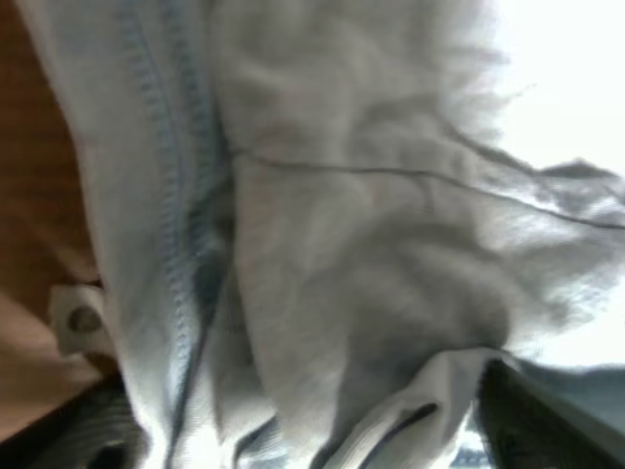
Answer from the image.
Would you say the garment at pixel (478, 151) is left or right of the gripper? right
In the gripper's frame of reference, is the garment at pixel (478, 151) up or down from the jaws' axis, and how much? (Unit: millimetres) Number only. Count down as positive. -47
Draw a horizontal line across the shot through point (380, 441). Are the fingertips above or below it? above
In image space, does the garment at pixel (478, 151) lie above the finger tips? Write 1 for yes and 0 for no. 1
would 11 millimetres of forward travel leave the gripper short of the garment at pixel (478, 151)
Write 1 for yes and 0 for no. 1
